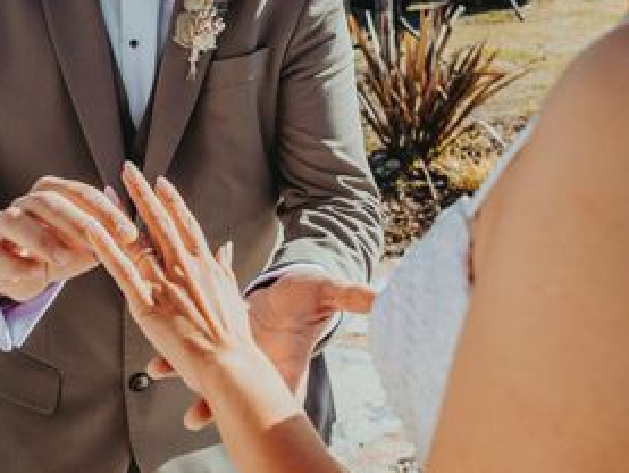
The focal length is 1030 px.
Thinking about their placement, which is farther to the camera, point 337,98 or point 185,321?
point 337,98

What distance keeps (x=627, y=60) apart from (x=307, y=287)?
0.98m

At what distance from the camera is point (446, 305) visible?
1187 mm

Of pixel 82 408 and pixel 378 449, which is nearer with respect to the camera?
pixel 82 408

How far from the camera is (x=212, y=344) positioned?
1.31m

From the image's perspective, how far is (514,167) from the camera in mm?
998

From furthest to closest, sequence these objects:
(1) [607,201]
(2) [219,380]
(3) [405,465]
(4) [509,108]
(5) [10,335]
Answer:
1. (4) [509,108]
2. (3) [405,465]
3. (5) [10,335]
4. (2) [219,380]
5. (1) [607,201]

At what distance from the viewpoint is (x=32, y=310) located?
6.24 feet

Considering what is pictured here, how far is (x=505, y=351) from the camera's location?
2.95 ft

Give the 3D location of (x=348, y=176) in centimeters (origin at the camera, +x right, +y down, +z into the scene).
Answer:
(7, -12, 209)

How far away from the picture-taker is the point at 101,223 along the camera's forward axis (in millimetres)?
1483

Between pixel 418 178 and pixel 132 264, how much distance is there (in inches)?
172

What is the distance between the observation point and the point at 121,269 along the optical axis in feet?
4.51

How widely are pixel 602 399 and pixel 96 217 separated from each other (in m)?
0.85

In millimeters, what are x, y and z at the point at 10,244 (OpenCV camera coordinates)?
(-502, 12, 1701)

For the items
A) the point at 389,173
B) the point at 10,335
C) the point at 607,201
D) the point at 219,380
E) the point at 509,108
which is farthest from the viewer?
the point at 509,108

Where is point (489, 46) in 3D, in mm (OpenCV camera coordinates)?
(1547, -1677, 9009)

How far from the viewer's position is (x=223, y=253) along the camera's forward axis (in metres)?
1.38

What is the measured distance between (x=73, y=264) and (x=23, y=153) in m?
0.41

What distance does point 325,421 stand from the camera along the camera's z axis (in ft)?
7.93

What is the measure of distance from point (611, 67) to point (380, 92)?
4876 mm

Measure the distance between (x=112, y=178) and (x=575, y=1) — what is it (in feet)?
33.1
